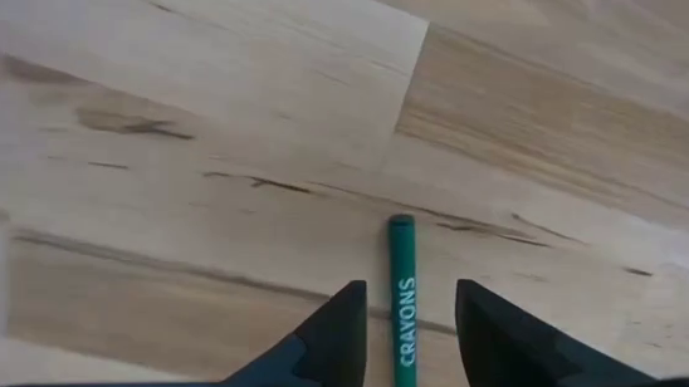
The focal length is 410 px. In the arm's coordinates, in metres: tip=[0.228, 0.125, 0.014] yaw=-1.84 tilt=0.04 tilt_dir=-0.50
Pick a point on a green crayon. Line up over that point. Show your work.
Green crayon: pixel (402, 319)
Where the gripper would land: (410, 263)
Offset right in the picture: about -0.002 m
Offset up in the picture: about -0.020 m
Picture right, in the arm's axes = (cos(yaw), sin(yaw)) = (cos(-1.84), sin(-1.84)) = (-0.266, -0.964)
Picture up, in the arm's axes = (-sin(yaw), cos(yaw)) = (0.964, -0.266)
Move = offset right * picture right + offset up * picture up = -0.002 * (-0.266, -0.964) + (-0.020) * (0.964, -0.266) = (-0.019, 0.007) m
New position = tip + move = (0.228, 0.125) + (-0.019, 0.007) = (0.209, 0.132) m
Distance to move = sqrt((-0.019)^2 + 0.007^2) = 0.02025 m
Lined up to begin with (within 0.02 m)? 0.02025 >= 0.02, so no
